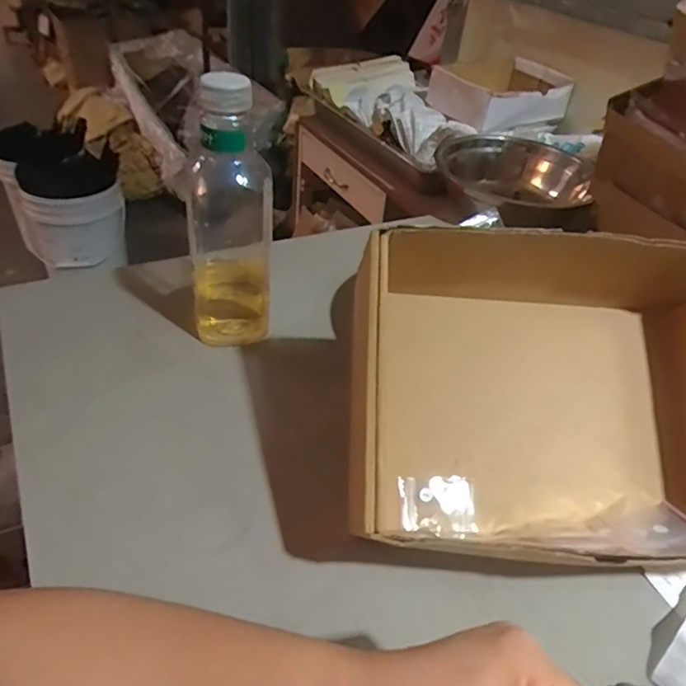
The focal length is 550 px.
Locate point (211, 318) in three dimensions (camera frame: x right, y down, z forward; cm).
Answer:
(-13.5, -2.5, 56.8)

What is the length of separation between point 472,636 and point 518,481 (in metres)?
0.21

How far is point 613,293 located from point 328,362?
10.29 inches

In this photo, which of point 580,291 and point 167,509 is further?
point 580,291

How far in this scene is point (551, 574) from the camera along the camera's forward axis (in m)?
0.41

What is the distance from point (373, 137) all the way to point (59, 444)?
2.737 feet

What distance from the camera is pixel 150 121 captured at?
1.87 metres

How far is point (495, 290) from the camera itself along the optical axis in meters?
0.48

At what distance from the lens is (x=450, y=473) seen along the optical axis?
0.44 meters

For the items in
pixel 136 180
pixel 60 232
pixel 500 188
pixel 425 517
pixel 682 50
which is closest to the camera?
pixel 425 517

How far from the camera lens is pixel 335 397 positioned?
0.49 meters

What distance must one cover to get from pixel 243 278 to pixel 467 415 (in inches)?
11.12

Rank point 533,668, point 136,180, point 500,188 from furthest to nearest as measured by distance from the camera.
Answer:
point 136,180, point 500,188, point 533,668

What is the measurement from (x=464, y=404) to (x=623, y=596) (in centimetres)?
17.6

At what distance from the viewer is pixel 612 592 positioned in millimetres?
400

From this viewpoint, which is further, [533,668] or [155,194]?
[155,194]

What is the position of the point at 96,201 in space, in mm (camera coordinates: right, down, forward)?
(-812, -465, 1821)

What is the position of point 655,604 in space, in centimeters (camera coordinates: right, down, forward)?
(22.2, 18.6, 39.3)

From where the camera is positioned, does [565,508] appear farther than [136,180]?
No

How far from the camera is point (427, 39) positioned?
191.5cm

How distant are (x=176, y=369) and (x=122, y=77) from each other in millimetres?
2015

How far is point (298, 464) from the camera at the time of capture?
0.45 m

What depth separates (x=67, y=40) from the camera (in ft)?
5.71
